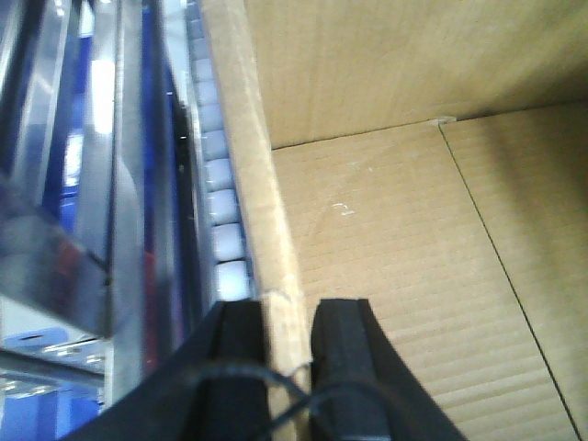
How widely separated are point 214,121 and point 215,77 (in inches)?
11.51

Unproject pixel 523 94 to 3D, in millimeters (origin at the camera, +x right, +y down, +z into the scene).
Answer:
(177, -78, 337)

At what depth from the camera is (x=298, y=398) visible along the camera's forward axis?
0.086m

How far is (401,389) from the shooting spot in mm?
82

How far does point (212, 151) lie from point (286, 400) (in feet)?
1.064

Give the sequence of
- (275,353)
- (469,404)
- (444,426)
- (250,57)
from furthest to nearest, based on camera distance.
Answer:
(469,404) > (250,57) > (275,353) > (444,426)

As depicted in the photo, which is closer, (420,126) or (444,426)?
(444,426)

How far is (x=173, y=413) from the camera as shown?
7.3cm

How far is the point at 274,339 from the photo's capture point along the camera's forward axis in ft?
0.312

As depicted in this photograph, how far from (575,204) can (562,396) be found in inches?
5.21

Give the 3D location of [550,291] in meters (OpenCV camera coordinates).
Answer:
(0.177, 0.060, 0.302)

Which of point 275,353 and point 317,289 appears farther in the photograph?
point 317,289

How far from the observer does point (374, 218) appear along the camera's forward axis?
0.321 meters

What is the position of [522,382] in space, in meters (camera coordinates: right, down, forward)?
(0.146, 0.111, 0.280)

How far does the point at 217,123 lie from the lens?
406mm

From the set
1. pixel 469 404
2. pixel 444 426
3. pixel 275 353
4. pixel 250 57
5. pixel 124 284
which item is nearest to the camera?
pixel 444 426

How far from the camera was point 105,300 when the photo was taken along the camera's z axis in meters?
0.318

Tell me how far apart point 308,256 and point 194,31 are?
1.026ft

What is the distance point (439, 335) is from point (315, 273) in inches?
3.44

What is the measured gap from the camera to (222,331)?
0.102 meters

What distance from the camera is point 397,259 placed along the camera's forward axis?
1.011 ft

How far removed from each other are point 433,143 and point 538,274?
116mm

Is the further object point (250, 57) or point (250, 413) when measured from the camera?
point (250, 57)
